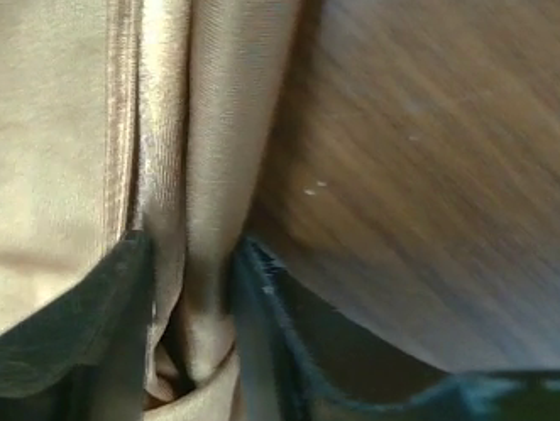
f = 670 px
What distance is point (552, 12) from the camera at? Report lengths in cm.
9

Quick one: depth of point (208, 207)? Report lengths in cm.
12

Would point (38, 267) be farther from the viewpoint than point (120, 286)? (Y/N)
Y

how far away is point (506, 90) from point (120, 286)
Report lengths in cm.
7

Give me the depth of point (532, 147). Report lengths in cm.
10

Which is further off, point (506, 90) or point (183, 333)?
point (183, 333)

